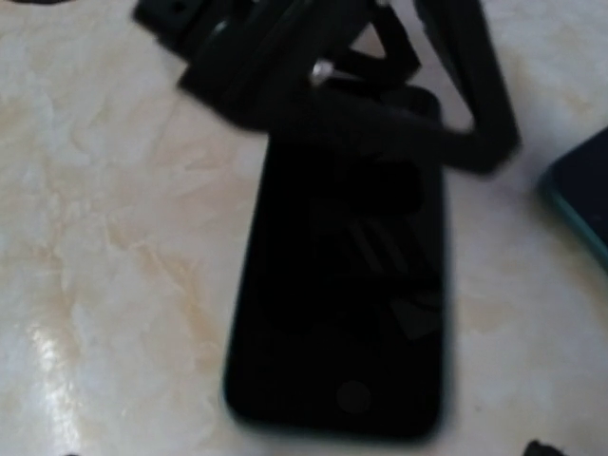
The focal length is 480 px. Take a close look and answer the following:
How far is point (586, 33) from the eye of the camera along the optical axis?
23.4 cm

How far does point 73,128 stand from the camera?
0.216 meters

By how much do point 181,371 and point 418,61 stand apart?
0.163 m

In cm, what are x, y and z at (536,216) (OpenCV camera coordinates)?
(9.5, -0.5, 18.3)

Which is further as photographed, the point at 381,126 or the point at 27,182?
the point at 27,182

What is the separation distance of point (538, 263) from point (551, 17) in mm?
156

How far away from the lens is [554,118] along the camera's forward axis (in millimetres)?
206

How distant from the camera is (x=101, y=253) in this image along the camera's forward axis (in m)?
0.184

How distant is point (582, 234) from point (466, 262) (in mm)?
47

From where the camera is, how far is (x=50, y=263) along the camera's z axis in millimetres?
183

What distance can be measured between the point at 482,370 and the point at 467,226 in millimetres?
56

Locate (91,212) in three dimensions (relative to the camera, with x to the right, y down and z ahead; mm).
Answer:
(-87, -7, 193)

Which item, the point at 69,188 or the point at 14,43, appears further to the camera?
the point at 14,43

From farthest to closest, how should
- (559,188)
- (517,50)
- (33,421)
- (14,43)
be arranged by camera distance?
1. (14,43)
2. (517,50)
3. (559,188)
4. (33,421)

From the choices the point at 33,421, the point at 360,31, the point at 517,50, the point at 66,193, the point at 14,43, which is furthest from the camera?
the point at 14,43

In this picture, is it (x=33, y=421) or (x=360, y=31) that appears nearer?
(x=360, y=31)

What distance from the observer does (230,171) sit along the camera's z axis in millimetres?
199

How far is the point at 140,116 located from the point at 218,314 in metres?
0.105

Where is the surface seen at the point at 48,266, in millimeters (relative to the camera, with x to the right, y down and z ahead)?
(-101, 15, 182)

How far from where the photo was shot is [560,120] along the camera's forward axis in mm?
205

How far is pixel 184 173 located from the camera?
200mm

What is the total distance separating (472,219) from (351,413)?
0.088 meters

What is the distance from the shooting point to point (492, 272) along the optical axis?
0.172 metres
